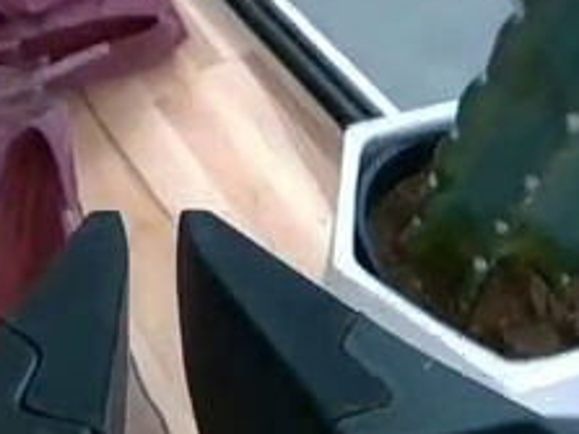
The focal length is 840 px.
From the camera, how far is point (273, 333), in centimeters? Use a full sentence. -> The distance from the camera to point (273, 333) is 7.6 centimeters.
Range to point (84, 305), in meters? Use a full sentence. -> The camera sees point (84, 305) at a depth of 0.077 meters.
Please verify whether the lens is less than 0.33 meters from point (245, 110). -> nope
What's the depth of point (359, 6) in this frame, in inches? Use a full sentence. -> The distance between the lens and point (359, 6) is 77.1 inches.
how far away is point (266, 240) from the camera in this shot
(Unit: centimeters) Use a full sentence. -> Relative to the camera, point (266, 240) sits at a depth of 52.2 centimeters.
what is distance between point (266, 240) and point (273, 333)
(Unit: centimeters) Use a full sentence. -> The vector from point (266, 240) to point (273, 333) has a length of 44.6 centimeters.
